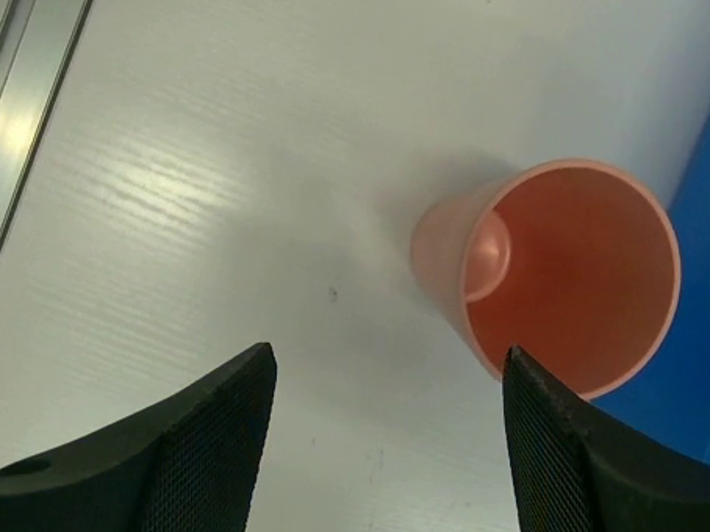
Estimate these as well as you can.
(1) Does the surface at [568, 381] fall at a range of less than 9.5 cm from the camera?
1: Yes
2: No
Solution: 2
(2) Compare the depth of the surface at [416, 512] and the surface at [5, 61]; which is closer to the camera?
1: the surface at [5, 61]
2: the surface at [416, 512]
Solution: 1
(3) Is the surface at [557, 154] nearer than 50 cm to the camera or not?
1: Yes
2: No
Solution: 1
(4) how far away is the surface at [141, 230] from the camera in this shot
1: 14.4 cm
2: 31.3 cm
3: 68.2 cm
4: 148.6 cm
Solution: 2
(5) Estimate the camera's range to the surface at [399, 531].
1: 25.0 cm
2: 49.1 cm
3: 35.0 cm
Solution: 3
